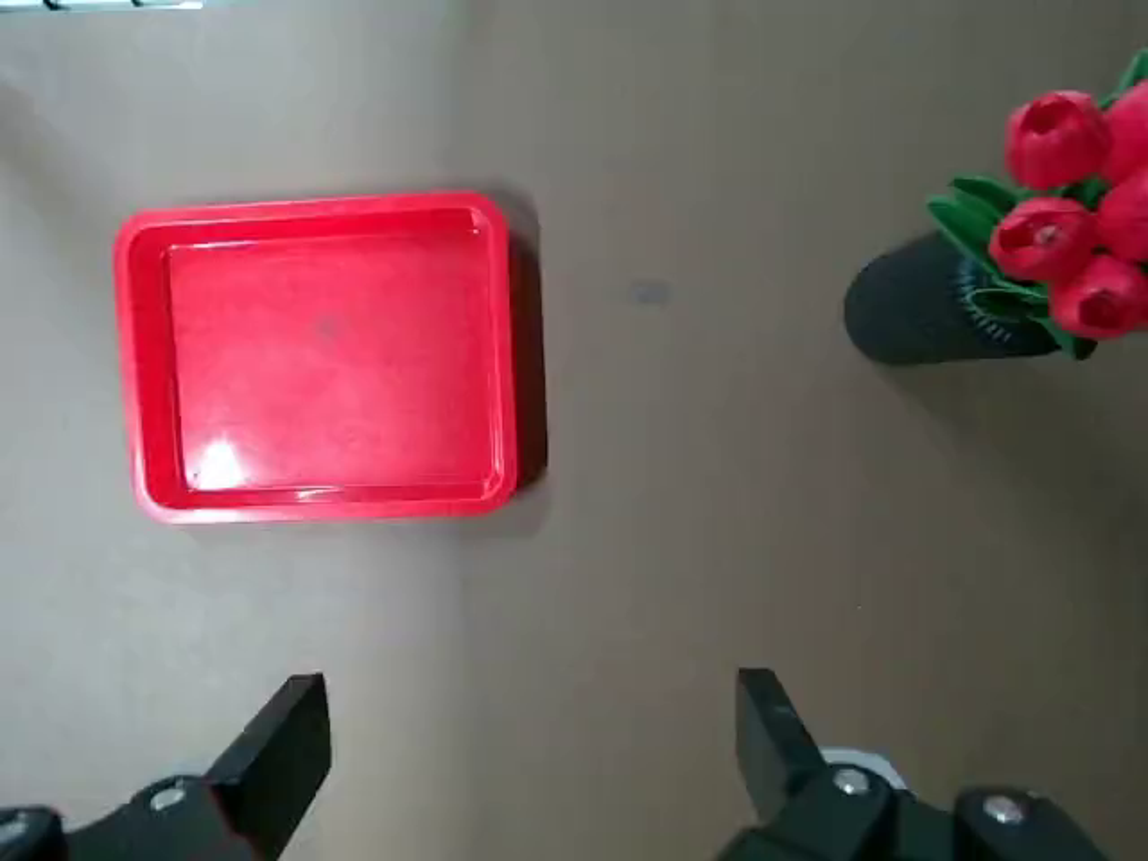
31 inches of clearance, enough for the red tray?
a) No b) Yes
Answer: b
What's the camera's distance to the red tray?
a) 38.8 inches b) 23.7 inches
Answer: b
